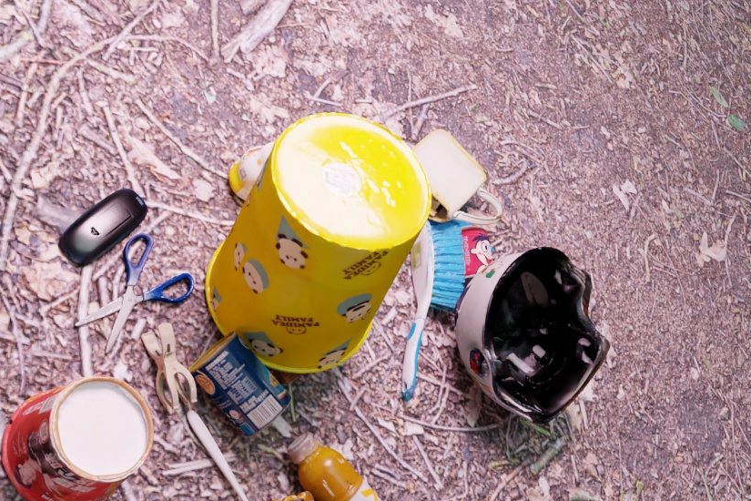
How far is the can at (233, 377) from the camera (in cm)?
101.1
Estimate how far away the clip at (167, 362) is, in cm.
98.3
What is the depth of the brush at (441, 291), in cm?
127.3
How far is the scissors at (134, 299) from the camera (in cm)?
100.9
